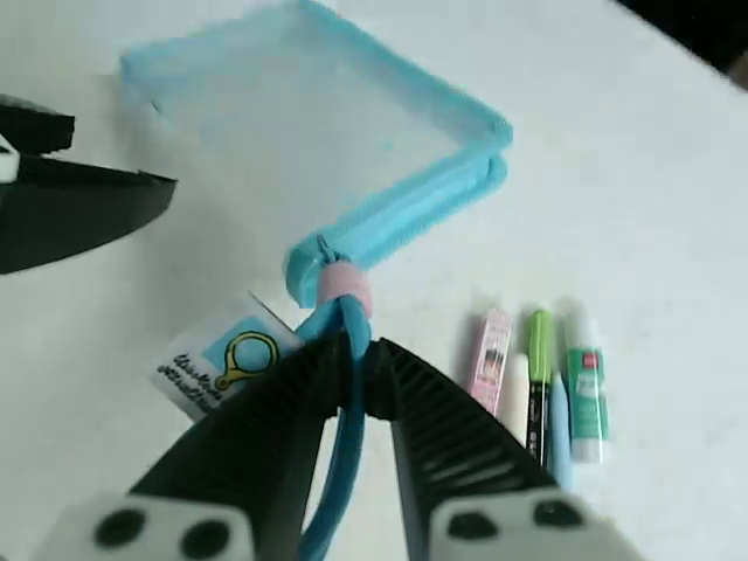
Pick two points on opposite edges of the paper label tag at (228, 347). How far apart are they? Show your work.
Real size ≈ 3.1 cm
Opposite edges: (167, 395), (273, 313)
Size in the image = √((273 − 167)² + (395 − 313)²) = 134 px
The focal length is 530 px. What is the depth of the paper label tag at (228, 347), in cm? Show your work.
Depth = focal length × real size / size in the image = 530 × 3.1 / 134 = 12.3 cm
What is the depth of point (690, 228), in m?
0.35
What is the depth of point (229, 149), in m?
0.33
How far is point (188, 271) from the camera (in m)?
0.30
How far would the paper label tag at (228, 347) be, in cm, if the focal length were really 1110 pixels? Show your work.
Depth = focal length × real size / size in the image = 1110 × 3.1 / 134 = 25.7 cm
